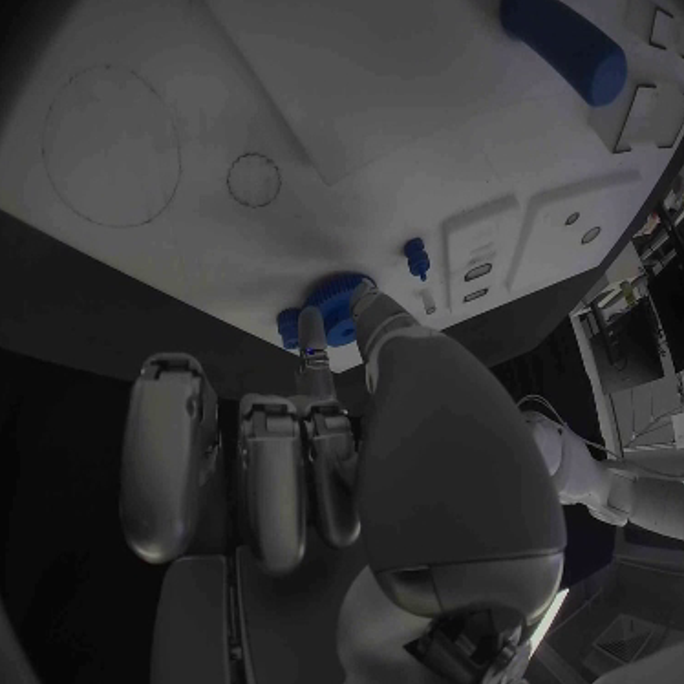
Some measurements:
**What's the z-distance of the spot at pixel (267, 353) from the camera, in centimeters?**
24.3 cm.

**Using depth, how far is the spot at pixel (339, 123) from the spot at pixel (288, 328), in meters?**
0.124 m.

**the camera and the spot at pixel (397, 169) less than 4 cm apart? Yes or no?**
No.

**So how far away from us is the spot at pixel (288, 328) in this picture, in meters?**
0.179 m.

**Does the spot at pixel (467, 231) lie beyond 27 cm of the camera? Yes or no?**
No.

